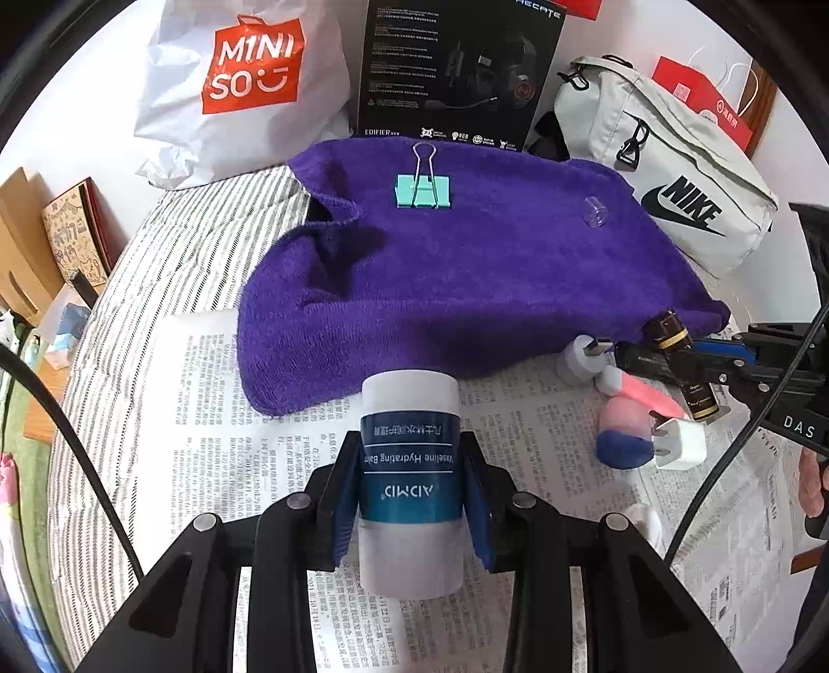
Input: With two side-by-side cameras at this spot, which would have the smaller pixel offset between views: the balm bottle at (410, 524) or the teal binder clip?
Output: The teal binder clip
Input: Suppose someone stood far beyond both objects, looking straight back toward the camera. Which would be nearer to them, the teal binder clip or the balm bottle at (410, 524)?
Output: The teal binder clip
